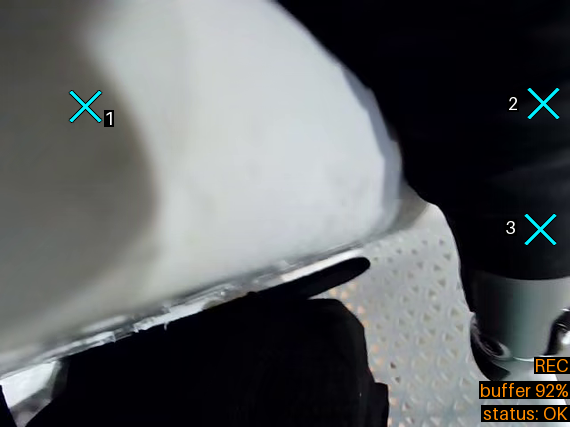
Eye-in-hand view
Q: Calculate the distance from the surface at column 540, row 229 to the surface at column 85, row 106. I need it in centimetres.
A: 10.7 cm
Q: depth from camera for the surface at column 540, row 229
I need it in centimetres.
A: 6.9 cm
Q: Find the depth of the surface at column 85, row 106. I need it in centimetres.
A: 5.1 cm
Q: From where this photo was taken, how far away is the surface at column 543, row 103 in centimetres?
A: 4.9 cm
